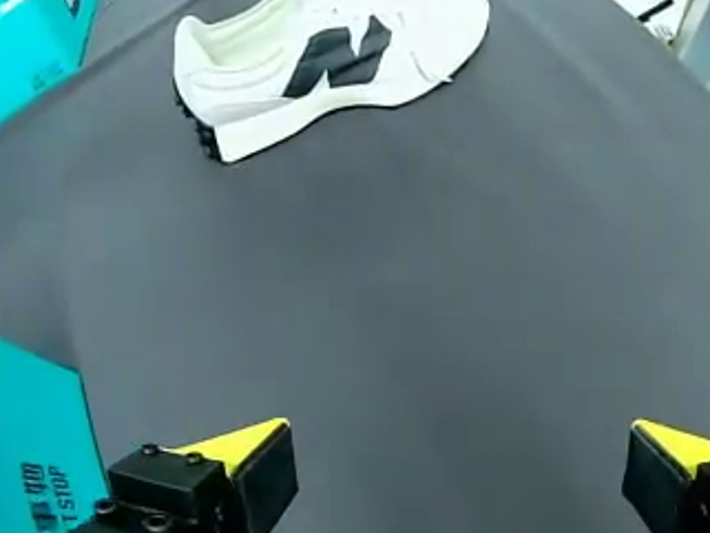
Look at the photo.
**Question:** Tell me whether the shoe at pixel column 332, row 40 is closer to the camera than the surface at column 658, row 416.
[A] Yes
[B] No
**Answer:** B

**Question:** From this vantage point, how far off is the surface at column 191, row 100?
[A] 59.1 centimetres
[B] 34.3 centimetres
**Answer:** B

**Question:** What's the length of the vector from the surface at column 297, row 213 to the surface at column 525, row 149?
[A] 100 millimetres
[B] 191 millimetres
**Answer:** B

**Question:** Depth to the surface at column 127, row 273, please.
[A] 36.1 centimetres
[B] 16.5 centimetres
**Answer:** A

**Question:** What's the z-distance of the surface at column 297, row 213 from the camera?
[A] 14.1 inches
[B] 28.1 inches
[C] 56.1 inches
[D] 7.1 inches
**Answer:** A

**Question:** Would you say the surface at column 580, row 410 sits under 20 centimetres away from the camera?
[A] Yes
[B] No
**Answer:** B

